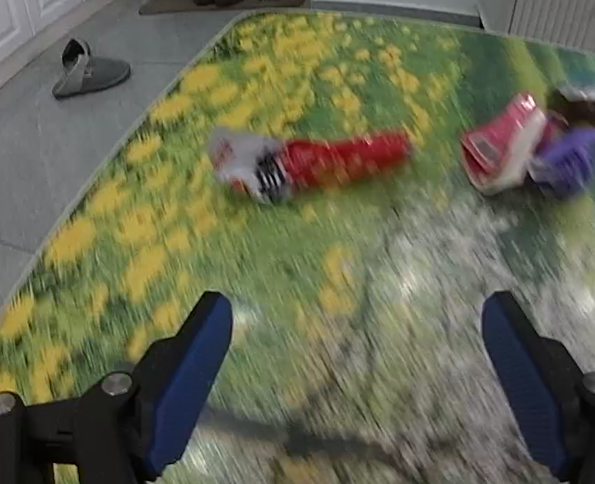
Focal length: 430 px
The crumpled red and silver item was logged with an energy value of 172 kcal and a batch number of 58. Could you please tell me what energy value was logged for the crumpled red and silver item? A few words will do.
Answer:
172 kcal
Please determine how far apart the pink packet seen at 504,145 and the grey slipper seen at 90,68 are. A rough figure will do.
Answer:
54 inches
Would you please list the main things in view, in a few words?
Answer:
Gripper jaws, crumpled wrappers, a slipper, a printed surface, tiled floor
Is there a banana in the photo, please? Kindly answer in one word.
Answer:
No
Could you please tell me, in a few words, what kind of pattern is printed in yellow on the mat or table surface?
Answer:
Yellow flowers
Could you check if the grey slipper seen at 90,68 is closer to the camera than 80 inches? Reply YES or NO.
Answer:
YES
